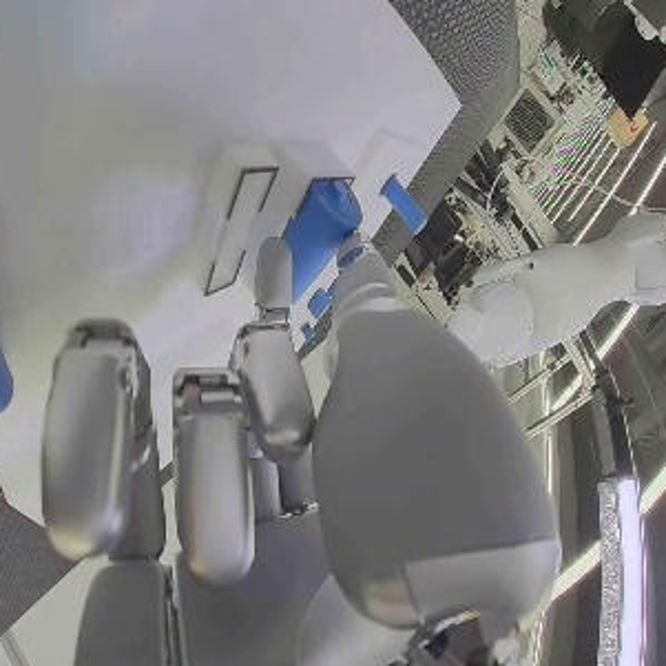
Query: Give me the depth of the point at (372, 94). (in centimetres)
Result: Approximately 13 centimetres.
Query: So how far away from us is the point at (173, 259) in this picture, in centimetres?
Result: 11 centimetres from the camera.
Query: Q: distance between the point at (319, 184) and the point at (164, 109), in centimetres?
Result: Approximately 7 centimetres.
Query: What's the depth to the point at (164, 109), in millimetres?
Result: About 62 millimetres.
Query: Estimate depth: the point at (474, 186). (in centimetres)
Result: I'd estimate 68 centimetres.
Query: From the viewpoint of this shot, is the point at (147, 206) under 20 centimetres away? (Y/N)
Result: Y
